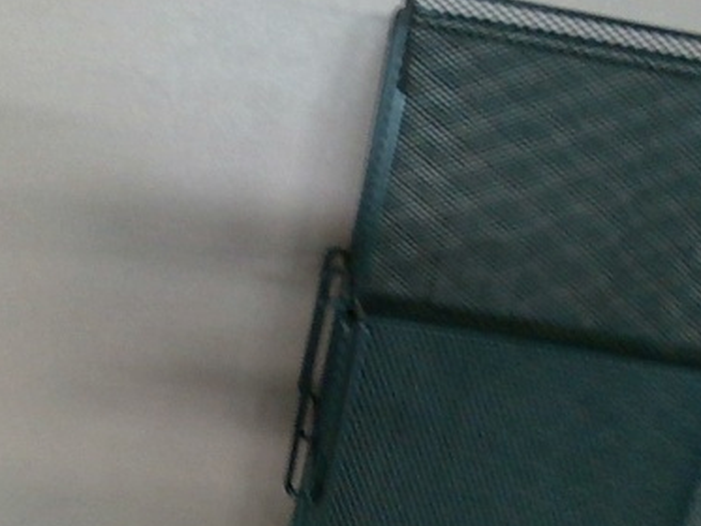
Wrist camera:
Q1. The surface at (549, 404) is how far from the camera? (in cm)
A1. 44.8

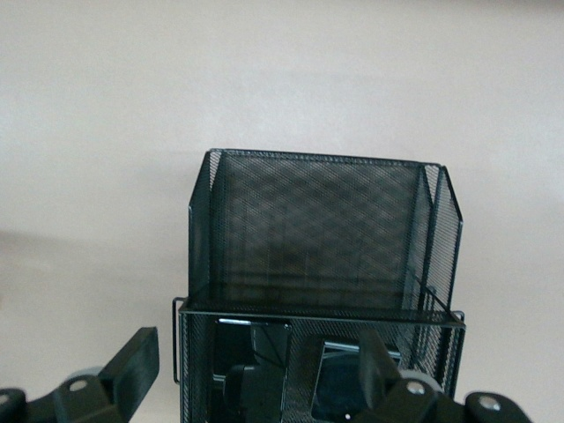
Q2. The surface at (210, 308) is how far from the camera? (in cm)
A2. 29.5

